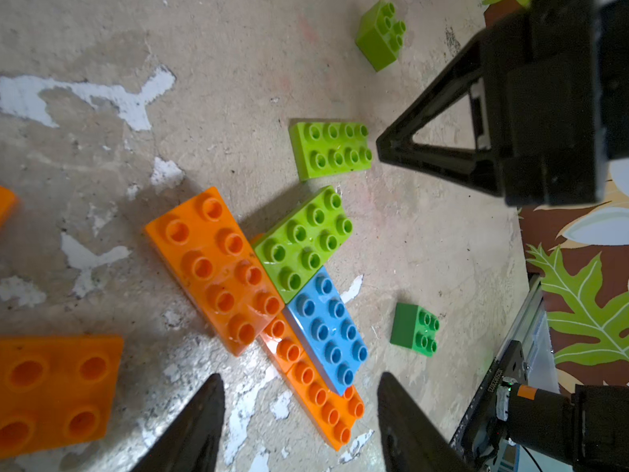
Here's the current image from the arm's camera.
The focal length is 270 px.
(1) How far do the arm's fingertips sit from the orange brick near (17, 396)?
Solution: Approx. 88 millimetres
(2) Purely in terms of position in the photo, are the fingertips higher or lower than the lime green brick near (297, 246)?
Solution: Lower
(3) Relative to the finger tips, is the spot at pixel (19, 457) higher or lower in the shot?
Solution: Lower
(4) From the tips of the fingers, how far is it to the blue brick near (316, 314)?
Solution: Approx. 55 millimetres
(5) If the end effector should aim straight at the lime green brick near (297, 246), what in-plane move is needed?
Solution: 3 millimetres to the left; 19 millimetres up
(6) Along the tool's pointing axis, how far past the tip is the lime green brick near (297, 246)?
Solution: Approx. 64 millimetres
